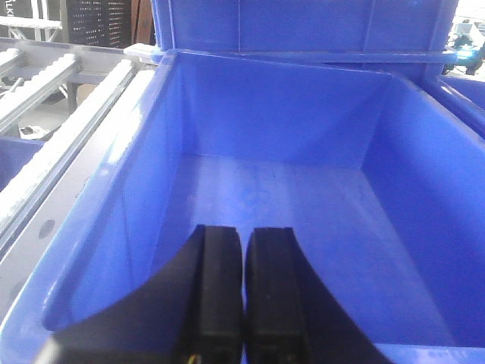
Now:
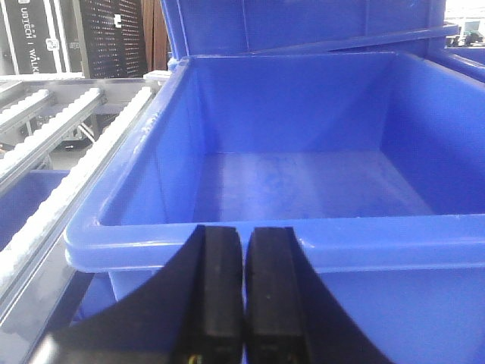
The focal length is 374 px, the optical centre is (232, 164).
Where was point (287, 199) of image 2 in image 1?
[261, 219]
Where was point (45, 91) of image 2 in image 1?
[16, 50]
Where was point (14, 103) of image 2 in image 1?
out of view
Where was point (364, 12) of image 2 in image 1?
[366, 26]
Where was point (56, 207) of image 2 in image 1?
[13, 200]
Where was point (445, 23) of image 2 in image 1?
[446, 48]
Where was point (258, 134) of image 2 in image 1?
[240, 140]
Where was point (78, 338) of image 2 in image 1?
on the gripper
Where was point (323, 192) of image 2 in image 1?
[298, 215]
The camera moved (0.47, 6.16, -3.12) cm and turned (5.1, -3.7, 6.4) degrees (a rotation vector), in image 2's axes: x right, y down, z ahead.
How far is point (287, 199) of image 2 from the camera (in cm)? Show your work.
Same point in image 1: (261, 219)
Lens distortion: small
With the camera's turn undone = (261, 219) rotated by (-5.1, 3.7, -6.4) degrees = (294, 249)
Shift in y = 249 - 199 = 50 px
Pixels from centre = 249 - 164 = 85 px
Depth = (focal length * move down - pixels from centre * move ahead) / shift = (374 * 6.16 - 85 * (-3.12)) / 50 = (2303.84 - (-265.2)) / 50 = 2569.04 / 50 = 51.4 cm
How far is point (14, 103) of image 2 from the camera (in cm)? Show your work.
Same point in image 1: out of view, so can't triangulate
Depth: about 100.7 cm
